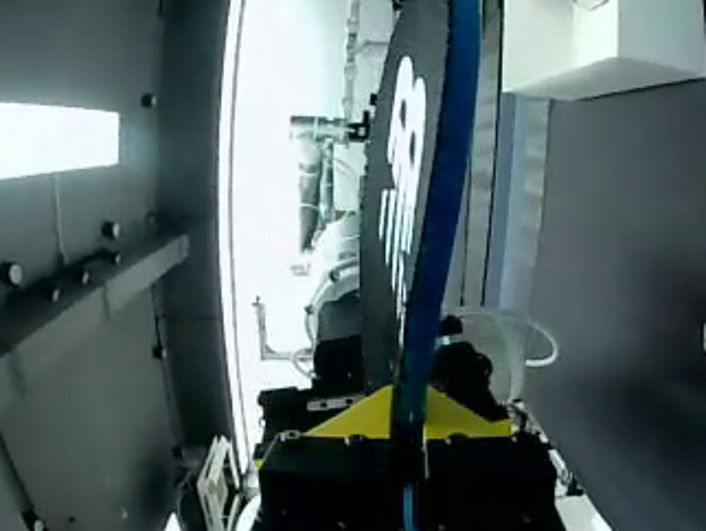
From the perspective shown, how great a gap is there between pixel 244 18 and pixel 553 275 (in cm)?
467.4

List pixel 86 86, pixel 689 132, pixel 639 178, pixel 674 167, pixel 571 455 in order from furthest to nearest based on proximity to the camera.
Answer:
1. pixel 86 86
2. pixel 571 455
3. pixel 639 178
4. pixel 674 167
5. pixel 689 132

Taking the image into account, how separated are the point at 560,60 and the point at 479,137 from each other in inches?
26.23

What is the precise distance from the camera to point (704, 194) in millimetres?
417

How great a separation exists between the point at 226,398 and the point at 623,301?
5.477 metres

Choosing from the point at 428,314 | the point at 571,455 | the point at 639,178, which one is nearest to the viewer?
the point at 428,314

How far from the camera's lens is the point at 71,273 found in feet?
10.181

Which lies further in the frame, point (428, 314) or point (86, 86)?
point (86, 86)

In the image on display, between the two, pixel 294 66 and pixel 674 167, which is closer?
pixel 674 167

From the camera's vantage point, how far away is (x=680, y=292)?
46.6 centimetres

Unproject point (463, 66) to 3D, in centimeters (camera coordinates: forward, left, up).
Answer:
(7.1, -1.8, 3.4)

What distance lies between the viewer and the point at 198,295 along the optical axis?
5.115 m

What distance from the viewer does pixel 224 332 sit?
521.5 centimetres

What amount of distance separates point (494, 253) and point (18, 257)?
9.709 ft

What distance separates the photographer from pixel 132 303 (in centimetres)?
449.1

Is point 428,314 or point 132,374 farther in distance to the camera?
point 132,374

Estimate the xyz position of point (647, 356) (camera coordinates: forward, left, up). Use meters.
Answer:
(0.531, -0.397, -0.136)

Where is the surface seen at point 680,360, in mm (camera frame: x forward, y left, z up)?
(458, -399, -130)

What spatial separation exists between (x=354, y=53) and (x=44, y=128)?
9.353ft

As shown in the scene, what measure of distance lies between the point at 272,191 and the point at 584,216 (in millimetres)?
4321

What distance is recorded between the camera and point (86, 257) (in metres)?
3.467

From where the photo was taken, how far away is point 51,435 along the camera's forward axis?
2.829 meters

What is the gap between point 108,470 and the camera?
3.631 meters
